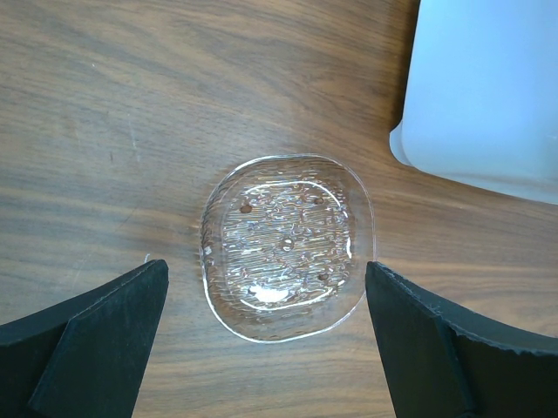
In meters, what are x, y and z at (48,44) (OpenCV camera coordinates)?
(-0.149, -0.105, 0.212)

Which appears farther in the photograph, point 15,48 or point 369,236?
point 369,236

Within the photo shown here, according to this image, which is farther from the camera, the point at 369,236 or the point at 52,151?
the point at 369,236

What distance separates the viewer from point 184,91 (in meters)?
0.24

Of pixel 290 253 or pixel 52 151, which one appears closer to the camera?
pixel 52 151

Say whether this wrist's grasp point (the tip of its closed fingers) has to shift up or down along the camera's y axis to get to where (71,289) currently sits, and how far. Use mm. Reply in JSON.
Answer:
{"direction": "down", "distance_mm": 28}

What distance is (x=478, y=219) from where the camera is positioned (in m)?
0.35

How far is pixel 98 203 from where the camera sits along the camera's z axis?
0.23m

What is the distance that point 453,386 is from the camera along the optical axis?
0.242ft

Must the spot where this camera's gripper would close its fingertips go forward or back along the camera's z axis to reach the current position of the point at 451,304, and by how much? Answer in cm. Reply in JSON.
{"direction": "back", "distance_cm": 5.2}

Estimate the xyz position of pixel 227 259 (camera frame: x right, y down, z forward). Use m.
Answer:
(-0.044, 0.036, 0.263)

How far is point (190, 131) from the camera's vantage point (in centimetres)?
24.6

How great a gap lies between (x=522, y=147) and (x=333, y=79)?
0.506 feet

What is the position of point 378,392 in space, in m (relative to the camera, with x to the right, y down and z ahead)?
(0.091, 0.175, 0.326)

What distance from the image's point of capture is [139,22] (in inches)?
9.00

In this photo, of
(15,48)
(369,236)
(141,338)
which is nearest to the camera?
(141,338)

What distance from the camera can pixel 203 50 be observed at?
0.803 ft

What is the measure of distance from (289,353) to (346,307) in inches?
2.48

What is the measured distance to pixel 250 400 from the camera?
0.916ft

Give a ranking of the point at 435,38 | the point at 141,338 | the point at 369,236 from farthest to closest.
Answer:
the point at 369,236 → the point at 435,38 → the point at 141,338

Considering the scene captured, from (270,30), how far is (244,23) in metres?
0.02

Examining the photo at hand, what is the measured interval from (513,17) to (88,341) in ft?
0.81

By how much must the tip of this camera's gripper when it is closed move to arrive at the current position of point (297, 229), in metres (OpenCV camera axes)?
(0.019, -0.010, 0.133)

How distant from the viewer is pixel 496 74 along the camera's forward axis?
19.4cm

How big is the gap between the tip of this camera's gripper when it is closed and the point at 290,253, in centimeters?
13.4

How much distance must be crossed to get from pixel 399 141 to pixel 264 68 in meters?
0.13
